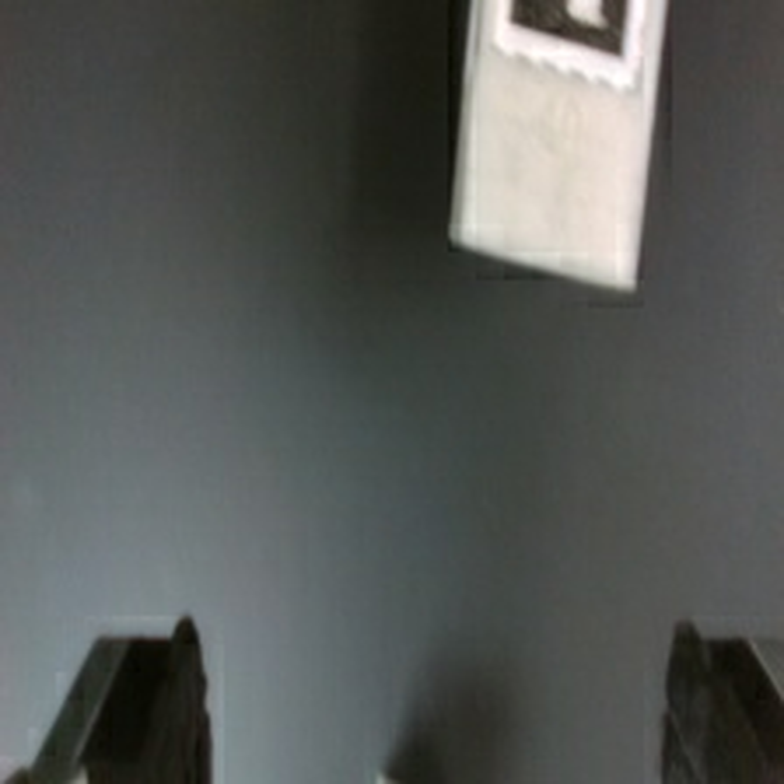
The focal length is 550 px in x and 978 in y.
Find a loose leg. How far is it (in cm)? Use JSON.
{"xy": [561, 148], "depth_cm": 9.8}
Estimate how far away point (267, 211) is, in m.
0.130
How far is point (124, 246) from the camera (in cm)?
13.2
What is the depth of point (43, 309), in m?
0.134
